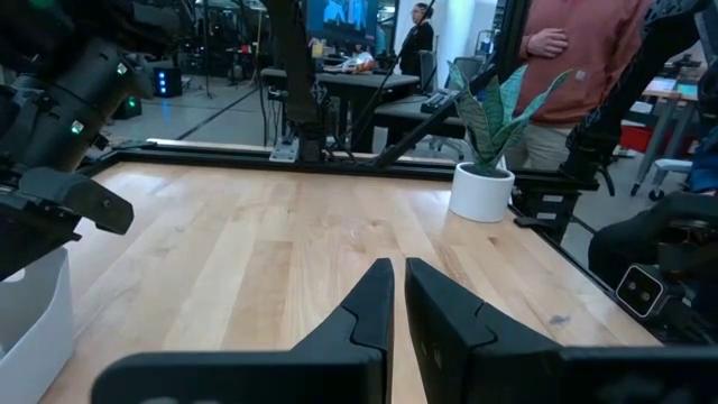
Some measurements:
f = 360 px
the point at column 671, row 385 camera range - 3.6 cm
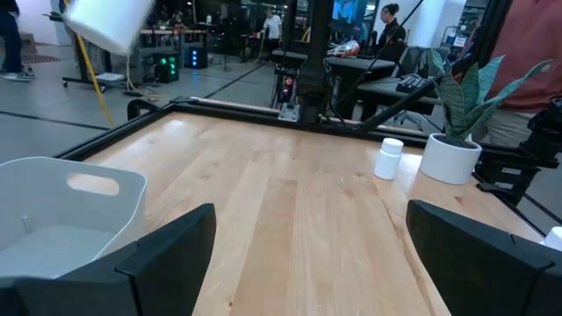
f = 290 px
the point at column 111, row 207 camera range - 31.6 cm
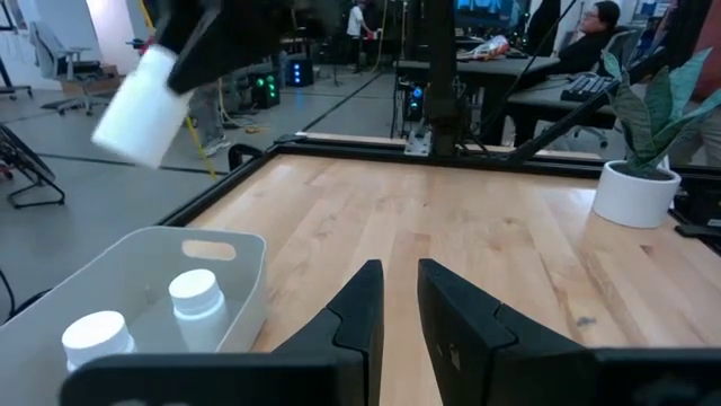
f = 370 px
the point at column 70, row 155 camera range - 363.4 cm
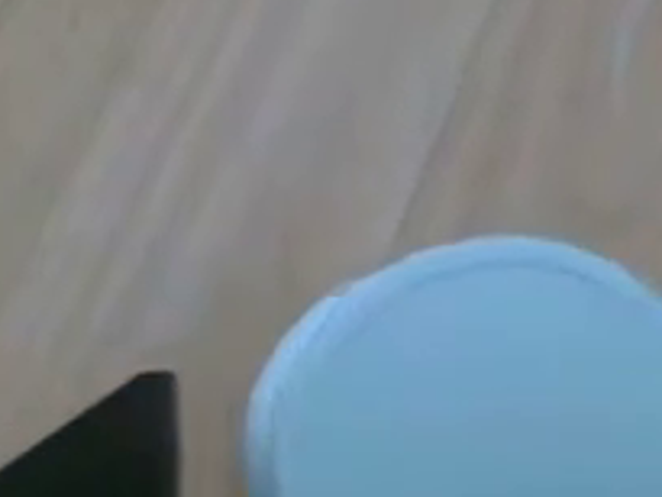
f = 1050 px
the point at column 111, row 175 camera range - 16.0 cm
